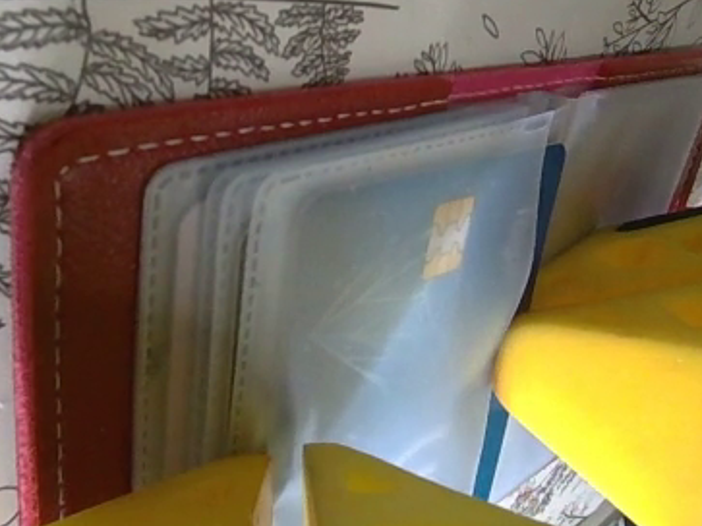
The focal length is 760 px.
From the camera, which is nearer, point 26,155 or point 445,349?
point 26,155

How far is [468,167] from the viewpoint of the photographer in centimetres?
9.9

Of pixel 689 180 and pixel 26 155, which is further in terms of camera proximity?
pixel 689 180

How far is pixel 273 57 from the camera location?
78 mm

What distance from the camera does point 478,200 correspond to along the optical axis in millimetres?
103

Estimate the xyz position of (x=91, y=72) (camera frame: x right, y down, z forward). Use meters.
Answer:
(-0.023, -0.017, 0.063)

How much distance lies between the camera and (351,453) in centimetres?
9.0

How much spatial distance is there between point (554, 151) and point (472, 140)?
0.082 feet

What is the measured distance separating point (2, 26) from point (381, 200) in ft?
0.153

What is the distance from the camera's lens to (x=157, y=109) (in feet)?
0.224

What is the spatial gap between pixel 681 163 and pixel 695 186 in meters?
0.043

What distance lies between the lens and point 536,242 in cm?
12.2

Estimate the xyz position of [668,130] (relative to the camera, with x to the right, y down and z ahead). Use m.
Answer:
(0.064, -0.027, 0.158)

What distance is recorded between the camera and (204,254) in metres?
0.075

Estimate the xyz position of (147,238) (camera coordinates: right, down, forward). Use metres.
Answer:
(-0.019, -0.002, 0.070)

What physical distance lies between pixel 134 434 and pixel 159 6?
44mm

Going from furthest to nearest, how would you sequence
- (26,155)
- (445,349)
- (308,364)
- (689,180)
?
(689,180) > (445,349) > (308,364) > (26,155)

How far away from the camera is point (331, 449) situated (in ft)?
0.293

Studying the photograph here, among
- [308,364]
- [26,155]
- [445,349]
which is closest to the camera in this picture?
[26,155]

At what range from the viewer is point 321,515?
7.4 centimetres

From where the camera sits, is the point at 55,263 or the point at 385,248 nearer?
the point at 55,263

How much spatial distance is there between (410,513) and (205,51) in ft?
0.160

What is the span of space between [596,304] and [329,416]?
0.161ft
